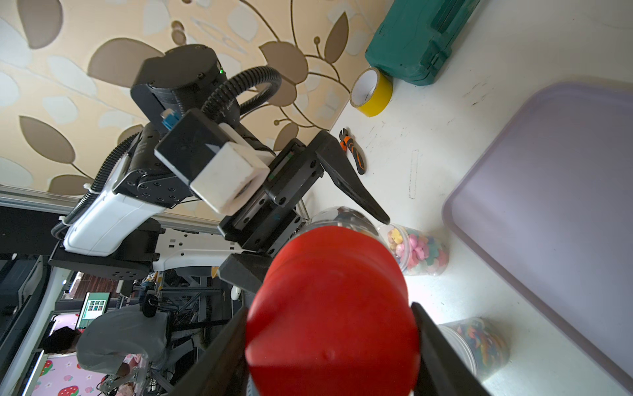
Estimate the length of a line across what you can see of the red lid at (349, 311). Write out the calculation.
Physical size: about 6.0 cm
Edge pixels: (249, 311), (410, 311)
Size in the image = 410 - 249 = 161 px
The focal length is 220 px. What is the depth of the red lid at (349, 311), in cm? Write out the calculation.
Depth = focal length * physical size / size in the image = 220 * 6.0 / 161 = 8.2 cm
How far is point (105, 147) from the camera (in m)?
0.554
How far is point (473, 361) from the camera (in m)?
0.208
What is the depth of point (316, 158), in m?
0.201
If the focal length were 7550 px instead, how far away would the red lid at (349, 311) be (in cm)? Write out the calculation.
Depth = focal length * physical size / size in the image = 7550 * 6.0 / 161 = 281.4 cm
